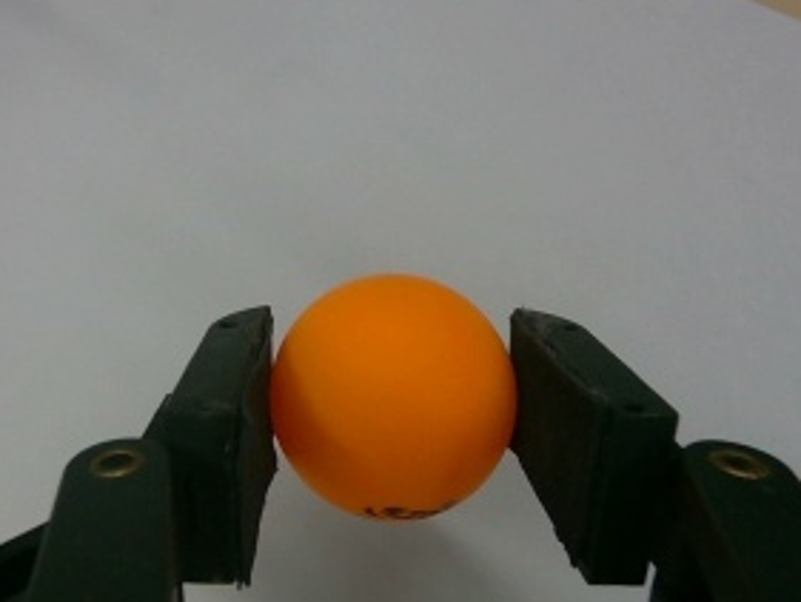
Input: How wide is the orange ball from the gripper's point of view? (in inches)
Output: 1.4 inches
